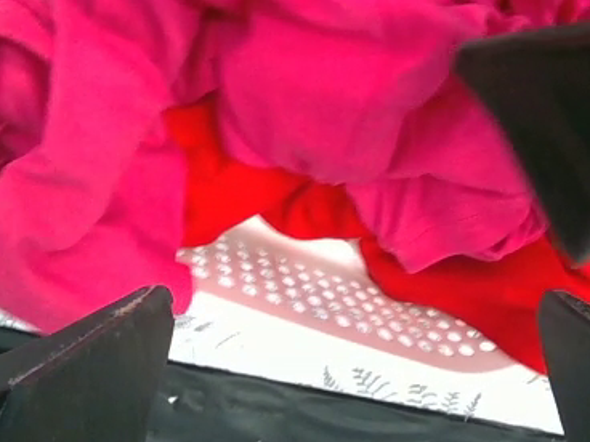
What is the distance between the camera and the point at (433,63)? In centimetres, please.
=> Around 21.3 centimetres.
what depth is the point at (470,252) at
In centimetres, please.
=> 28.0 centimetres.
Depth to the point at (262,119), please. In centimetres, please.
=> It's about 23.9 centimetres away.
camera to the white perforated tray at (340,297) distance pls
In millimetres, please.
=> Depth: 331 millimetres.
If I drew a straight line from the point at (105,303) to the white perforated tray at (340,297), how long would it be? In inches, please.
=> About 5.3 inches.
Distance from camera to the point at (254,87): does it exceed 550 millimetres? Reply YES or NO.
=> NO
